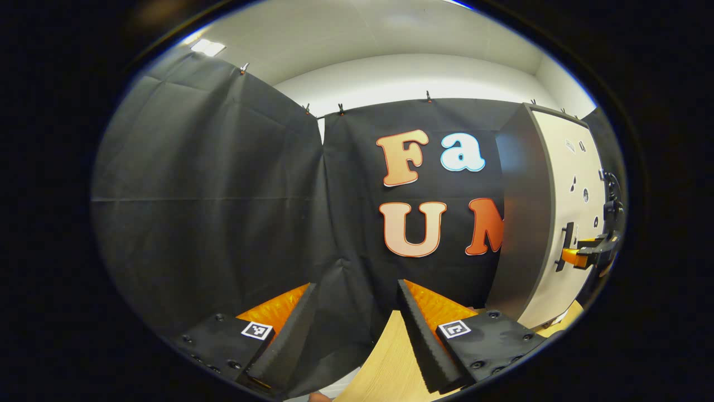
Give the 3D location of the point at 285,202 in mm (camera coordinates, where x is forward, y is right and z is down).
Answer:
(661, -277, -6)

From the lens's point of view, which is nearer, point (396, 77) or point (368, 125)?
point (368, 125)

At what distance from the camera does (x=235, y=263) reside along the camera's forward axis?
398 mm

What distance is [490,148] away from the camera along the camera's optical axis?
27.67 inches

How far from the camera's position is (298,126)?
0.808 m

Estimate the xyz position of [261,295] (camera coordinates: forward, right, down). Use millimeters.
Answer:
(451, -309, 341)

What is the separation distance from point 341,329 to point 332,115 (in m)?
1.508

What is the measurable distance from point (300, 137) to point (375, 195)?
0.521m

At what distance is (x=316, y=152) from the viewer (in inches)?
37.92

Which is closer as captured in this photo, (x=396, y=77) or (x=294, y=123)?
(x=294, y=123)

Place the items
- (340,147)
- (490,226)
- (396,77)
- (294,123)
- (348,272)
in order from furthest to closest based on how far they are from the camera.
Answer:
(396,77) → (340,147) → (348,272) → (294,123) → (490,226)

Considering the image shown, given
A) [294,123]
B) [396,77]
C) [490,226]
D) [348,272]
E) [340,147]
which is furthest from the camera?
[396,77]

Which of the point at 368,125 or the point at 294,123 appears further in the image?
the point at 368,125

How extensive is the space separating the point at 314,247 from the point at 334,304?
0.367m

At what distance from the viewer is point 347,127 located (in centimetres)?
102.9

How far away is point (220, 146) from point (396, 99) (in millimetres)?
1074

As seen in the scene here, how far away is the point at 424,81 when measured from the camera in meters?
1.197

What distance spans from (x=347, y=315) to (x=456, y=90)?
6.128 feet

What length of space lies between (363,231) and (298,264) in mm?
421

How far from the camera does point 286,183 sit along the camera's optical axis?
68.5 cm

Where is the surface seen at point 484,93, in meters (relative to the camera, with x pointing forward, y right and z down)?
(0.826, 0.975, -0.948)

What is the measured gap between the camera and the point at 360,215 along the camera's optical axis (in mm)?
972

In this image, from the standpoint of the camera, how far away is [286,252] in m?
0.617
